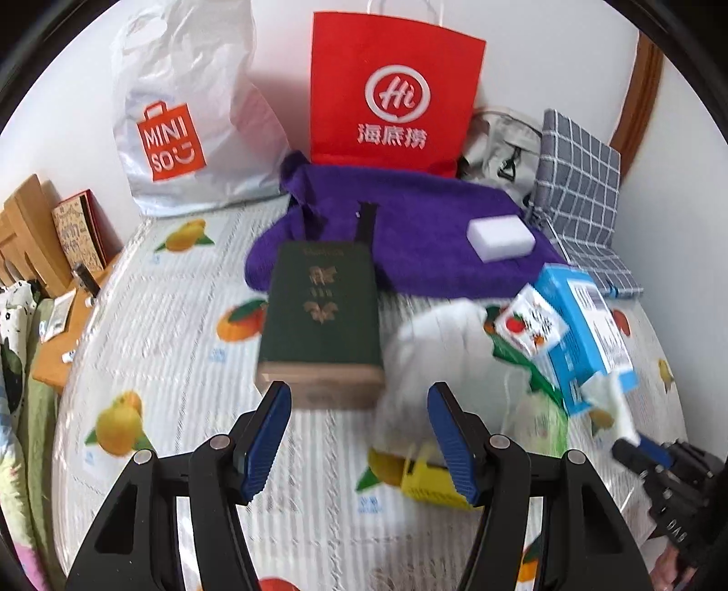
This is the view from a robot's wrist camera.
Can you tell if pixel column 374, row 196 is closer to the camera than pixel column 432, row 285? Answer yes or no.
No.
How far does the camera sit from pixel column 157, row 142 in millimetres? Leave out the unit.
214
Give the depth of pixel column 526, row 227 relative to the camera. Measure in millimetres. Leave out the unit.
334
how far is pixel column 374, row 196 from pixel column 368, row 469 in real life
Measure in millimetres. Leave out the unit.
341
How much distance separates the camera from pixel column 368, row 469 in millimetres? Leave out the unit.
181
